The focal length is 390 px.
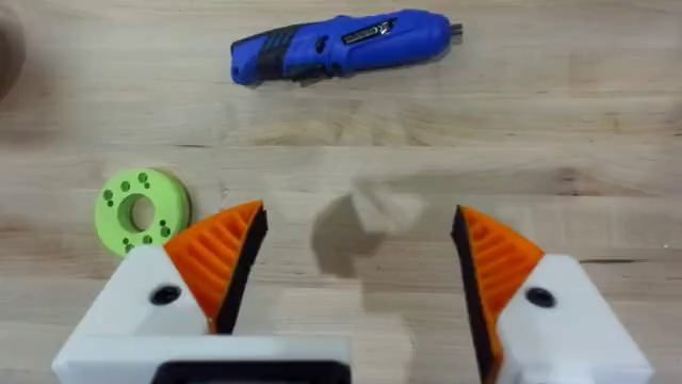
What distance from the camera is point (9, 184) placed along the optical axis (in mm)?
415

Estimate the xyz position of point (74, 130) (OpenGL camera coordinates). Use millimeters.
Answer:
(-288, 59, -413)

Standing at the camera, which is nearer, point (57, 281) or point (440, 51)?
point (440, 51)

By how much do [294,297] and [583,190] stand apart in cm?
28.6

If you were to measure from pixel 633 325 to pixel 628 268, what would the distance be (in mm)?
50

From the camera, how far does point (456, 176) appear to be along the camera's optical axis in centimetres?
36.9

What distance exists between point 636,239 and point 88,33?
23.02 inches

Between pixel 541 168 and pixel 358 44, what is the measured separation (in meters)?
0.203

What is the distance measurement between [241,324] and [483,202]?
259 mm

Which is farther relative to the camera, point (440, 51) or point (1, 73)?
point (1, 73)

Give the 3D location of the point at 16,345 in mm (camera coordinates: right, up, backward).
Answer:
(-336, -162, -398)

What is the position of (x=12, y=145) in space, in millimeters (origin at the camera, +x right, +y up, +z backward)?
(-359, 44, -419)

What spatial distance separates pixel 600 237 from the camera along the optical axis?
13.86 inches

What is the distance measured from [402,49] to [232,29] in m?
0.183

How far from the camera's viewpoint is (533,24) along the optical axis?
1.227 ft

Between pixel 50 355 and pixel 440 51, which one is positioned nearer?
pixel 440 51

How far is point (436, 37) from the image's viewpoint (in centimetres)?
34.2

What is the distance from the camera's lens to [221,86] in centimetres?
40.1

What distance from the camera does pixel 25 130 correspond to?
419 millimetres

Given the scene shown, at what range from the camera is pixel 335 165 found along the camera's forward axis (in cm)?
38.1

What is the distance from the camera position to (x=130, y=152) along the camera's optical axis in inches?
15.91
